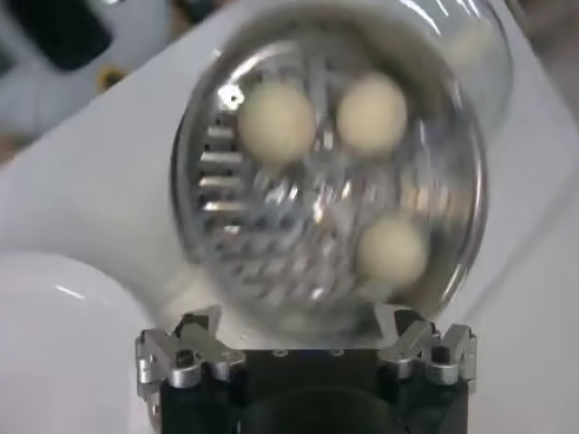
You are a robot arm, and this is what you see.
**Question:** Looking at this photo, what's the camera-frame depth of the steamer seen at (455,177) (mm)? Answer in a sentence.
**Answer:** From the lens, the steamer seen at (455,177) is about 404 mm away.

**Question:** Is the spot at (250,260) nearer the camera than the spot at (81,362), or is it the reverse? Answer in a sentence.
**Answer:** When the spot at (250,260) and the spot at (81,362) are compared by distance to the camera, the closer is the spot at (250,260).

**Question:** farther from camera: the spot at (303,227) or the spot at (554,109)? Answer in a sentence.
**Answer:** Between the spot at (303,227) and the spot at (554,109), the more distant from the lens is the spot at (554,109).

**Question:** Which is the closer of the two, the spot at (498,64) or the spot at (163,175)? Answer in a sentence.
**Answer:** Comparing the spot at (498,64) with the spot at (163,175), the nearer to the camera is the spot at (163,175).

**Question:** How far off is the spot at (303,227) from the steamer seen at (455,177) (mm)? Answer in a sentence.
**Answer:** The steamer seen at (455,177) and the spot at (303,227) sit about 166 mm from each other.

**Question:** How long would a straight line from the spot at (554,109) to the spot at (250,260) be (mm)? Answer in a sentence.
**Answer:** The 3D distance between the spot at (554,109) and the spot at (250,260) comes to 639 mm.

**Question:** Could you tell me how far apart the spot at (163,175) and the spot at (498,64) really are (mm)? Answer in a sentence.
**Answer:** In the real scene, the spot at (163,175) and the spot at (498,64) are separated by 571 mm, point to point.

